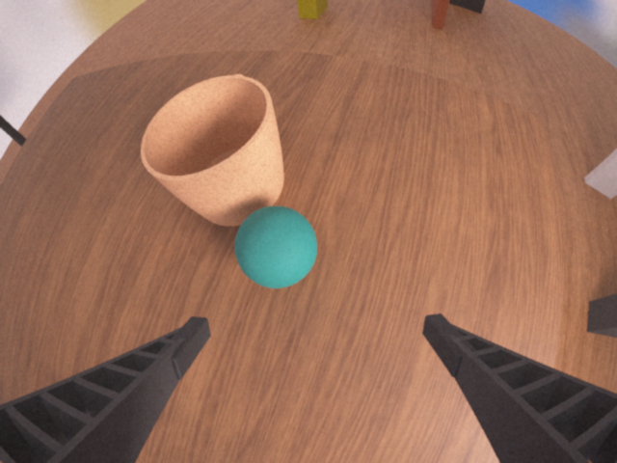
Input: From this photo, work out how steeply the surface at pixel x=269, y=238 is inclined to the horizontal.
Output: 9°.
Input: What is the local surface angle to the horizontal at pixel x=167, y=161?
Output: 87°.
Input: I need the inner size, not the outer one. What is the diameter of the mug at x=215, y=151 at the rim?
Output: 9.3 cm.
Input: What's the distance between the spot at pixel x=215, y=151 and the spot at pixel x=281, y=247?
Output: 14.8 cm.
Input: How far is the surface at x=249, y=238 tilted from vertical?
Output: 65°.
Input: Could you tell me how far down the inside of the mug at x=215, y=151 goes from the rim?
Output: 8.2 cm.
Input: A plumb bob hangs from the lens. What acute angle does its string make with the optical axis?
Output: 22°.
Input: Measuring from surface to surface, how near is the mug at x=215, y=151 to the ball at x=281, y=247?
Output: 1.1 cm.
